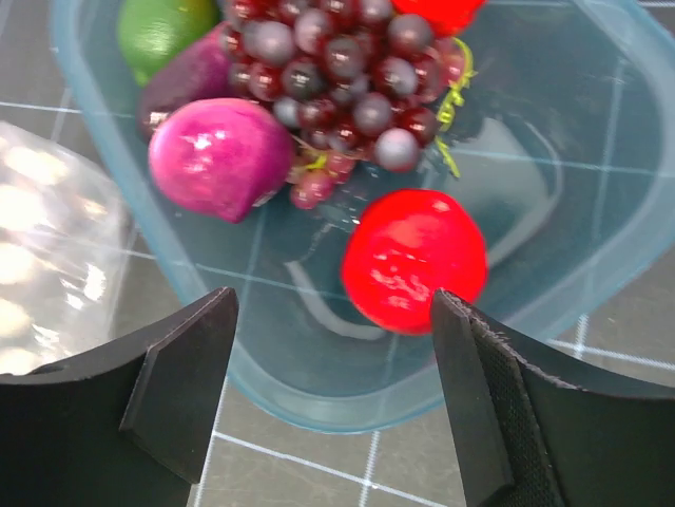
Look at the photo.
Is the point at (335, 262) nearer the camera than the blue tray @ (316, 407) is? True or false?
false

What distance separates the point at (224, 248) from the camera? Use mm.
298 mm

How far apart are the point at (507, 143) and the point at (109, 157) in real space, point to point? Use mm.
243 mm

